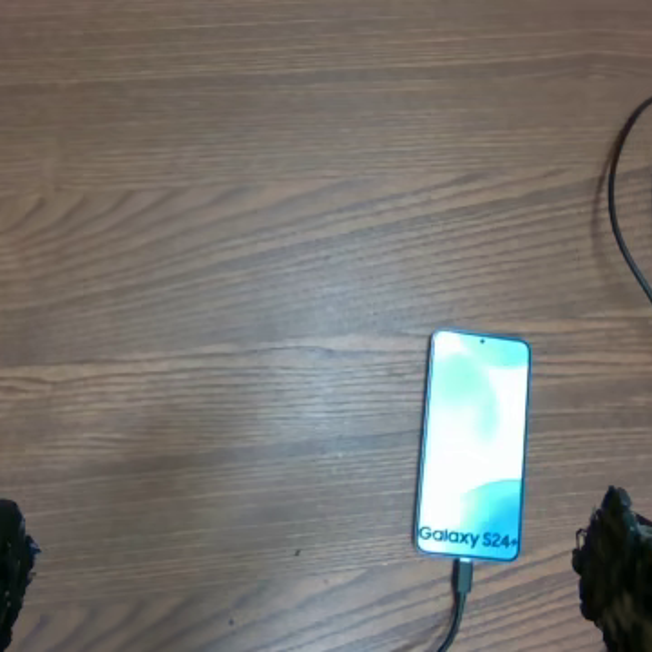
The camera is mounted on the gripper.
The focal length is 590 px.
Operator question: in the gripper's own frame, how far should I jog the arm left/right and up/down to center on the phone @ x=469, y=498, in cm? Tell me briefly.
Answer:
You'd move 10.8 cm to the right and 21.8 cm down.
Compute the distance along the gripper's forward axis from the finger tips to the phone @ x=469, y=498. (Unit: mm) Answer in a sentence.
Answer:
The fingertips would draw even with the phone @ x=469, y=498 after a forward move of 247 mm.
